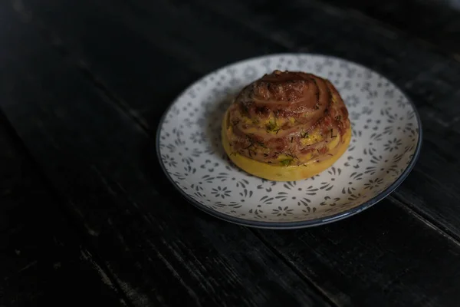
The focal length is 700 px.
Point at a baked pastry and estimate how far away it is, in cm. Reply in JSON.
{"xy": [286, 126], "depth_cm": 47.8}
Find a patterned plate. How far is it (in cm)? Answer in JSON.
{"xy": [292, 199], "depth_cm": 48.2}
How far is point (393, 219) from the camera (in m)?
0.47
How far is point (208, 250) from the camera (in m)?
0.47
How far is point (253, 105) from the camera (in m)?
0.49
